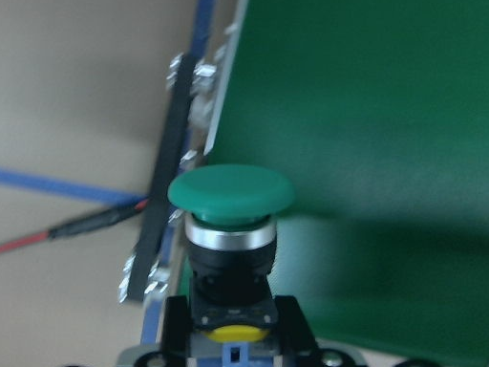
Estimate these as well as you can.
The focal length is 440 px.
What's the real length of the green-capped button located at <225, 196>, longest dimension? Roughly 0.042 metres at its longest.
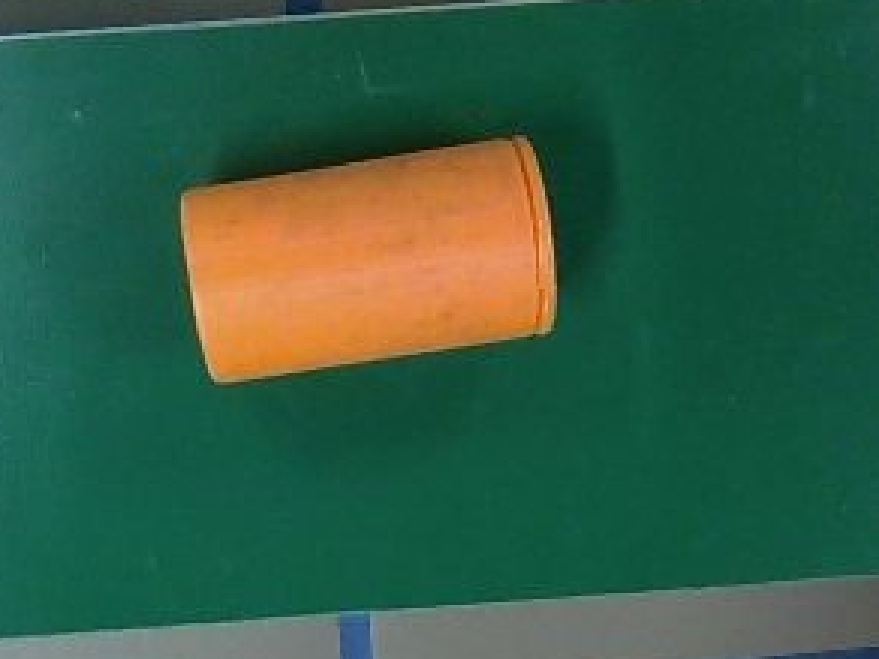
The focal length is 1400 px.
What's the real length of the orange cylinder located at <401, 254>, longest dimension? Roughly 0.082 metres at its longest.
